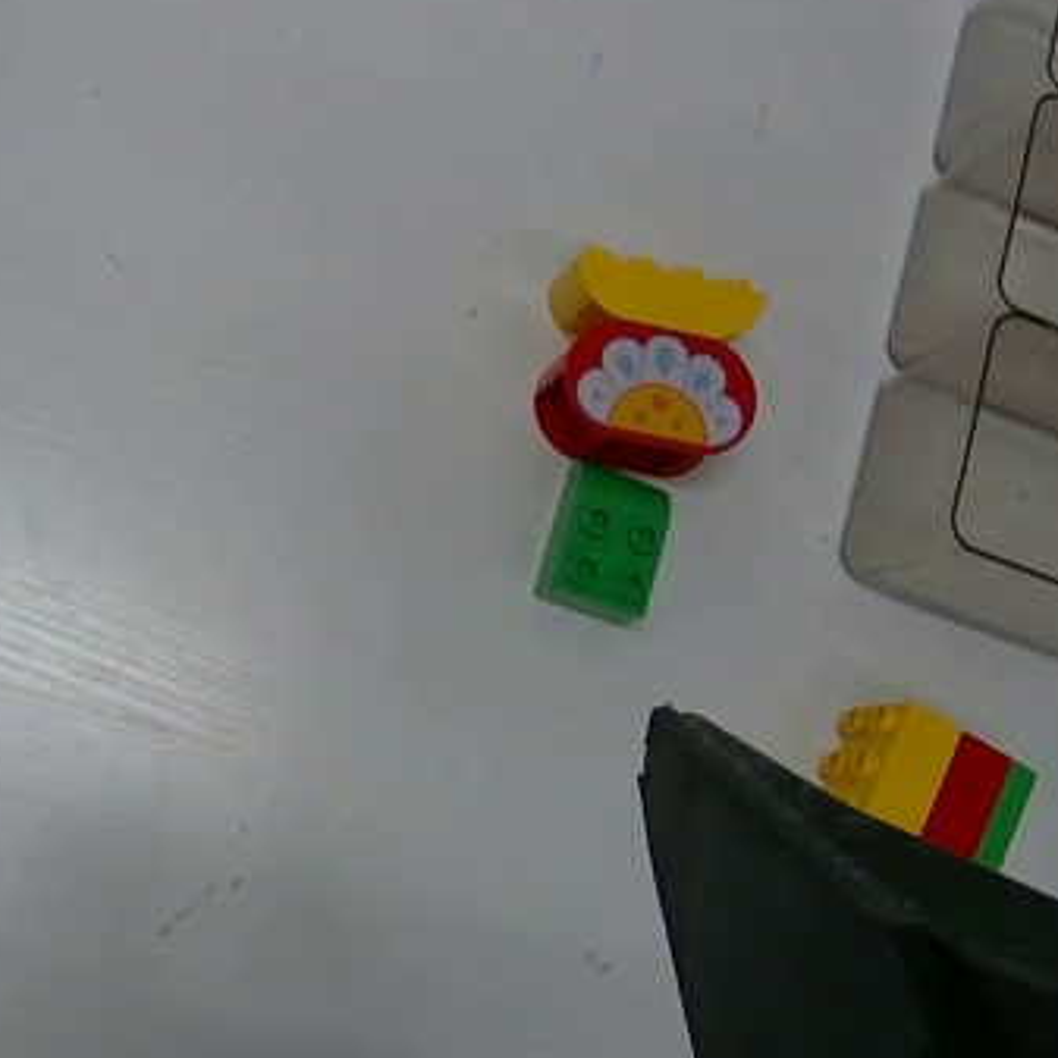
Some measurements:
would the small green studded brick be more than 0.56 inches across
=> Yes.
